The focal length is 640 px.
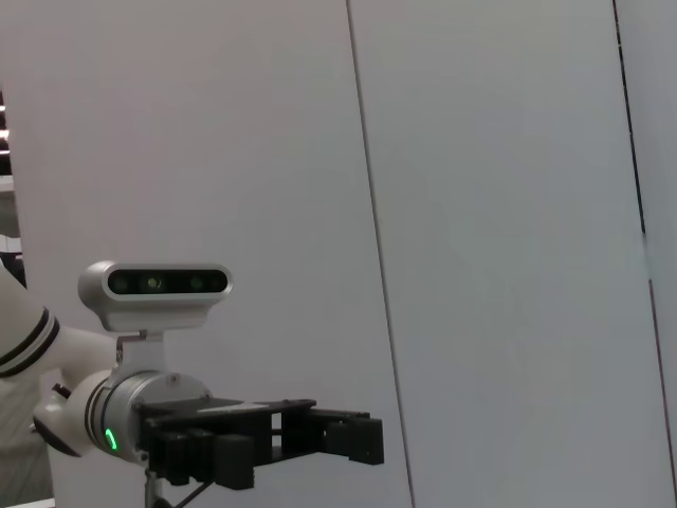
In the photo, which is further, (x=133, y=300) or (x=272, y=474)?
(x=272, y=474)

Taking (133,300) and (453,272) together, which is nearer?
(133,300)

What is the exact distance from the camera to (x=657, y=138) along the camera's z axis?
2.881 feet

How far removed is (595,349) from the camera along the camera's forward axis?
0.898 m

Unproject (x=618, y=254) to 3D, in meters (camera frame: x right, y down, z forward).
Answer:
(0.381, -0.001, 0.903)

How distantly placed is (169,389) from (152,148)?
0.365 metres

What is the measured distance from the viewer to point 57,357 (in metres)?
0.528

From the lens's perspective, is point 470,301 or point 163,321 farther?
point 470,301

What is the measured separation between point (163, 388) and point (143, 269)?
0.089 m

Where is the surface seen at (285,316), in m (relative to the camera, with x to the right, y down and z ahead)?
(-0.075, 0.076, 0.787)

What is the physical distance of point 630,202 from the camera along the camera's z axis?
906 mm

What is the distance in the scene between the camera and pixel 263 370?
782 millimetres

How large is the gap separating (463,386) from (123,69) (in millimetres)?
575

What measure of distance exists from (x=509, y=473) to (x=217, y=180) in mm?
545

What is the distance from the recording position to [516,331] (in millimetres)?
868

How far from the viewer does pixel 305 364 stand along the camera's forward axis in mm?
794

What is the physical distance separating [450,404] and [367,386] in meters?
0.118

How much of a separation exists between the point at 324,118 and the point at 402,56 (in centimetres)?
13.1

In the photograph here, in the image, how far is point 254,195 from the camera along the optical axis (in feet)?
2.548

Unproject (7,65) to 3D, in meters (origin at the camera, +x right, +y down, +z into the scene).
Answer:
(-0.371, -0.209, 0.710)

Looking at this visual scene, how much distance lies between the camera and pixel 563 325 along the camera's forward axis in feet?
2.904
